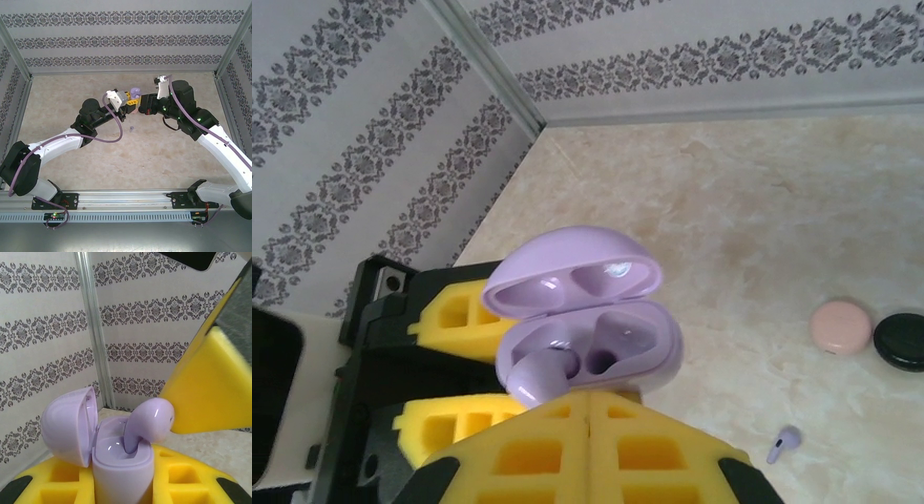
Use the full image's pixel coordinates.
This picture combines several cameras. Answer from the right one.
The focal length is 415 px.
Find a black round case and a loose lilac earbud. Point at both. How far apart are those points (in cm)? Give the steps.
Black round case: pixel (901, 341), depth ≈ 33.4 cm
Loose lilac earbud: pixel (785, 443), depth ≈ 35.0 cm
Offset across the image ≈ 12.6 cm
Depth offset = 35.0 − 33.4 = 1.6 cm
Total distance = √(offset across the image² + depth offset²) = √(12.6² + 1.6²) = 12.7 cm
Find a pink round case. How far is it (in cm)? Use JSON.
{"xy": [840, 325], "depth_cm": 36.4}
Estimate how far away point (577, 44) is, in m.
0.67
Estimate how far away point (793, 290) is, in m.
0.42
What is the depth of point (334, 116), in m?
0.63
